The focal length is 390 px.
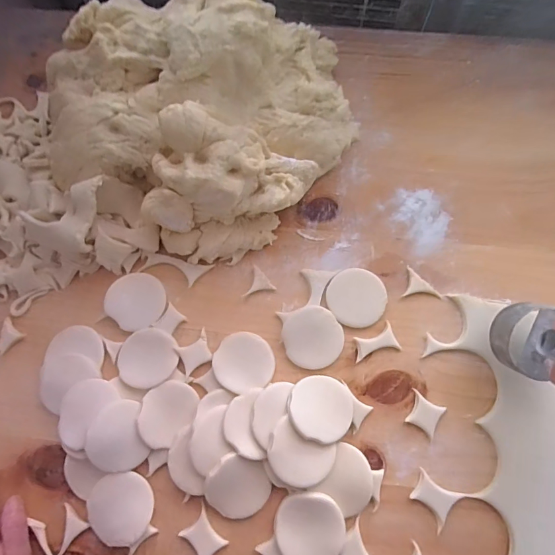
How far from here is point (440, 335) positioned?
46.0cm

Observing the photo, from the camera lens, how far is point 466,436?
0.43m

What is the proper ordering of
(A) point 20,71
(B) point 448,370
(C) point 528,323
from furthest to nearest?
1. (A) point 20,71
2. (B) point 448,370
3. (C) point 528,323

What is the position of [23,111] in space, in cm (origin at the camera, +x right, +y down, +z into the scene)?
(-36.9, -24.2, 56.7)

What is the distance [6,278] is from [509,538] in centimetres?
63.4

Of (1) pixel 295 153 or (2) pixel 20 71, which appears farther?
(2) pixel 20 71

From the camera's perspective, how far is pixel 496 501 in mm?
416

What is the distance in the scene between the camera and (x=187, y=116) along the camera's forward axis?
410 mm

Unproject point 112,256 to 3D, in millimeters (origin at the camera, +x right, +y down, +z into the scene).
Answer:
(-199, -26, 474)

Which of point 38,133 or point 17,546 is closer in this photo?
point 17,546

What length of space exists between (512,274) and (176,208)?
1.339 feet

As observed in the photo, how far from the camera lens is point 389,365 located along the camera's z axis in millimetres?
457

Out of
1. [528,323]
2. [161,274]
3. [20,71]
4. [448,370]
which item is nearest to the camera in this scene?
[528,323]

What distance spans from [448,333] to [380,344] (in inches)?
3.20

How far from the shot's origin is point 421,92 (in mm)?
549

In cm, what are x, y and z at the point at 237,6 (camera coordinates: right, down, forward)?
(-4.5, -30.0, 42.8)

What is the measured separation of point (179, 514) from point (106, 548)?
8.3 cm

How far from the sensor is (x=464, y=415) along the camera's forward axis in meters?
0.44

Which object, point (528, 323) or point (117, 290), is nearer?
point (528, 323)

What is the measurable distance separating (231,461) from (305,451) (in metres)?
0.08

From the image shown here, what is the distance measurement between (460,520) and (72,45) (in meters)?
0.68

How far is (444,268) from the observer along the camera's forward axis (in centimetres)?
48.3

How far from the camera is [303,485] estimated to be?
1.341ft
